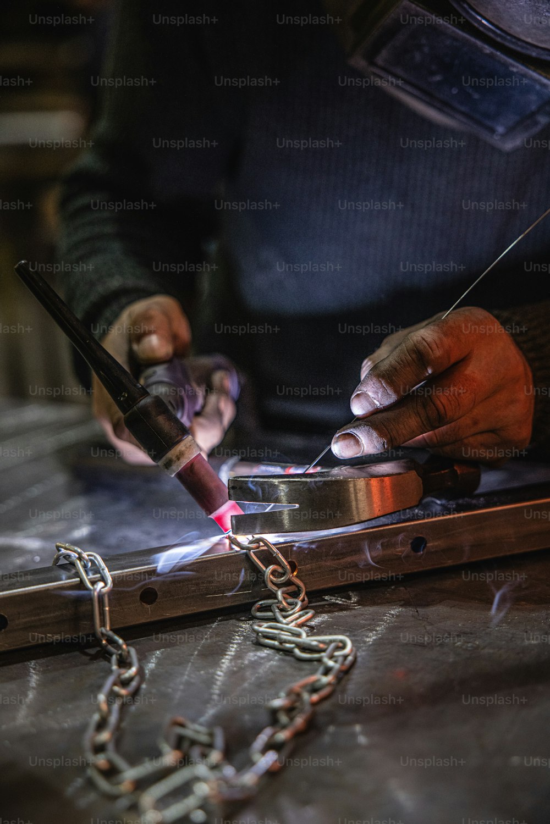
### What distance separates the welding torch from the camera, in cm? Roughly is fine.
roughly 48 cm

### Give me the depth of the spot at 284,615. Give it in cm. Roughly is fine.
roughly 45 cm

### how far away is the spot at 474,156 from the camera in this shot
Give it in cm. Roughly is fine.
roughly 69 cm

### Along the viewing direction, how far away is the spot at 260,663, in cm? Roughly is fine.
roughly 42 cm

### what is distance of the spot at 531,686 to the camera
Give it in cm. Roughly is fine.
roughly 39 cm

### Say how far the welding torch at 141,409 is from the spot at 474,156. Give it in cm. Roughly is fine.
roughly 38 cm

